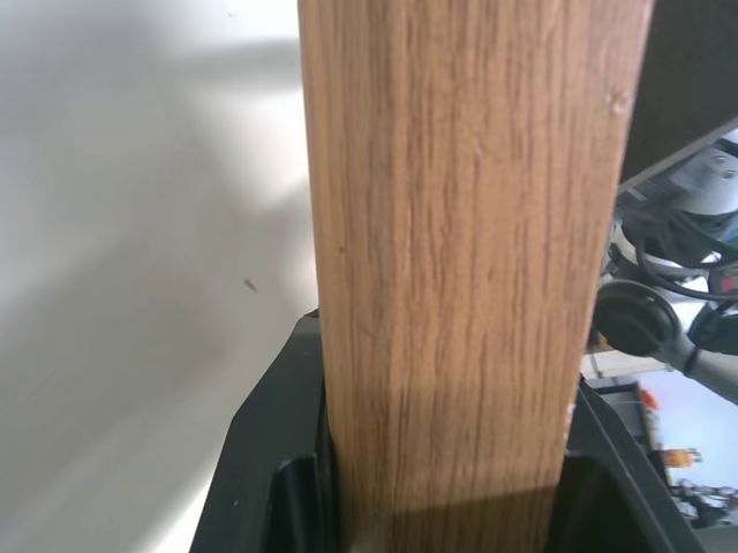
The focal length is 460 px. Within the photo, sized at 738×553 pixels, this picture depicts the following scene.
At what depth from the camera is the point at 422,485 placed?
5.6 centimetres

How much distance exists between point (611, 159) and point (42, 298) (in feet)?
0.437

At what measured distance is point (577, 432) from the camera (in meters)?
0.061

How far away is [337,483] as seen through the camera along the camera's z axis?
0.061m

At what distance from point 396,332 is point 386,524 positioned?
0.086ft

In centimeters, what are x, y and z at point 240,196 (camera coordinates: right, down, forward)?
(-5.3, -3.4, 18.6)

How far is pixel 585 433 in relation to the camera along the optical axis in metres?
0.061

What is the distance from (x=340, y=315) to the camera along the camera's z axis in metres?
0.054

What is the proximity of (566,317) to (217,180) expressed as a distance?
156 millimetres

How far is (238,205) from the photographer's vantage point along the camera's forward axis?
0.601 ft

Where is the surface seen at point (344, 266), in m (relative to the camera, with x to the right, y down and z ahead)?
(-0.003, -0.001, 0.053)

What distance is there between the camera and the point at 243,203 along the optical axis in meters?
0.187

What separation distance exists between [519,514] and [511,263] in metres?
0.033

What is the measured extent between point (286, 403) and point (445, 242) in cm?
3.3

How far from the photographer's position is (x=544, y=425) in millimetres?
55

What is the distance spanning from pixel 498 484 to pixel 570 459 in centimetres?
1.0

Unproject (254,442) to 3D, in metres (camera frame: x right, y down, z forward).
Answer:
(-0.015, 0.021, 0.058)

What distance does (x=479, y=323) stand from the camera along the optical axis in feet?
0.168
